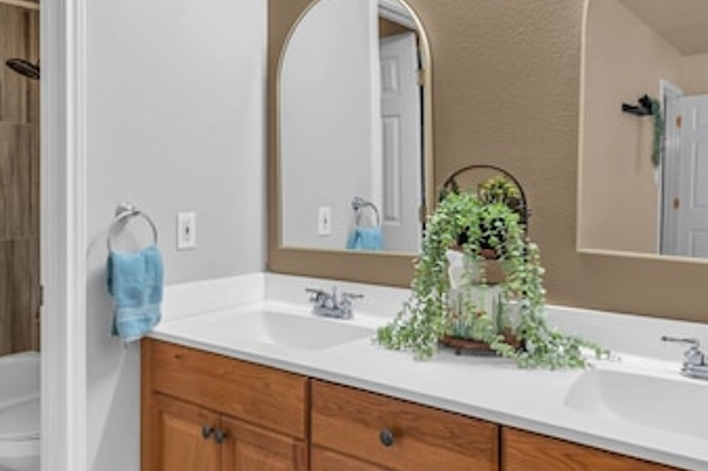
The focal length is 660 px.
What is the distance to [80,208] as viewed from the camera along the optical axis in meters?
1.81

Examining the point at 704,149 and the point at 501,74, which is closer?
the point at 704,149

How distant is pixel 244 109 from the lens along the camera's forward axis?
2288mm

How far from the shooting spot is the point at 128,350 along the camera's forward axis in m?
1.98

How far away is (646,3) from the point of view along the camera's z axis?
62.6 inches

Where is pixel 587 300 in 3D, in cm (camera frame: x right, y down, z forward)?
(60, 16, 172)

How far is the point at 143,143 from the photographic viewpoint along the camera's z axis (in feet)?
6.44

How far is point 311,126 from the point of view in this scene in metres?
2.25

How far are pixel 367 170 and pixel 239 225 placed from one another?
514mm

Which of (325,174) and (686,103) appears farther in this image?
(325,174)

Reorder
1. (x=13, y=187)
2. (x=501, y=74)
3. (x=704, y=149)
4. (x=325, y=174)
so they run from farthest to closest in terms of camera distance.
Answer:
(x=13, y=187)
(x=325, y=174)
(x=501, y=74)
(x=704, y=149)

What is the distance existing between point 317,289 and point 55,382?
0.84 meters

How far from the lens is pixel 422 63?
1.97m

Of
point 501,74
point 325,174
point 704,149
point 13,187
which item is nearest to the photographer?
point 704,149

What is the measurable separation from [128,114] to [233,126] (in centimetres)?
42

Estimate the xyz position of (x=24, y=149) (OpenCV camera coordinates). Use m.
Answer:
(-1.70, -0.45, 3.32)

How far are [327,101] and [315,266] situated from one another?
1.87 feet

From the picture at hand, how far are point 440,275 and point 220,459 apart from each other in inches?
29.7

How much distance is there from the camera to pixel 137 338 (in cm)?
190

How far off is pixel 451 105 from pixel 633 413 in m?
0.95

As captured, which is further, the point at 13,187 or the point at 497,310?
the point at 13,187

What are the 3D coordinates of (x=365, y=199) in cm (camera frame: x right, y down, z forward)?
(4, -12, 212)

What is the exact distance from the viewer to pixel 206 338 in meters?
1.83
